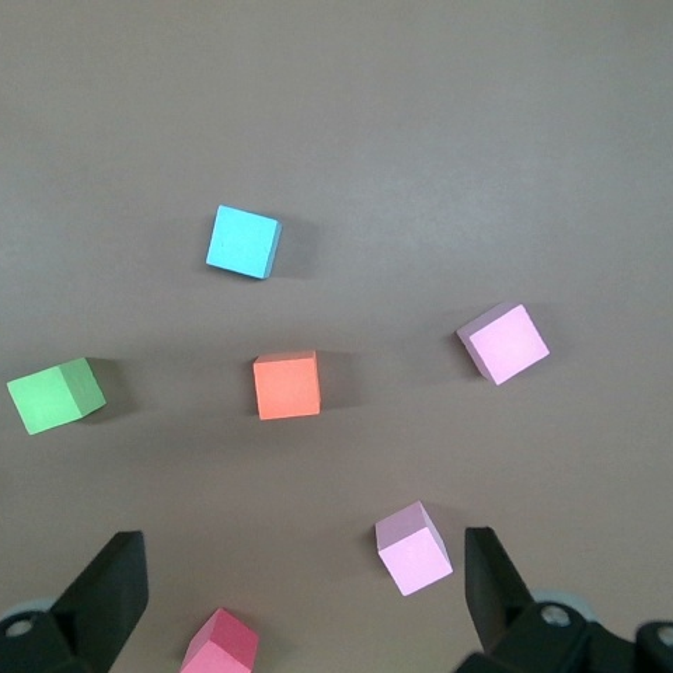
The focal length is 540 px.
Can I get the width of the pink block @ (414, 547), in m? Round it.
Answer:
About 0.07 metres, judging by the image.
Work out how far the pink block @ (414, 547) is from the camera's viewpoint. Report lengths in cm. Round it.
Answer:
57 centimetres or so.
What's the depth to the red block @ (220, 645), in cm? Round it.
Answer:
59 centimetres from the camera.
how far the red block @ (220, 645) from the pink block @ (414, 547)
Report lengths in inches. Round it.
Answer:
Approximately 10 inches.
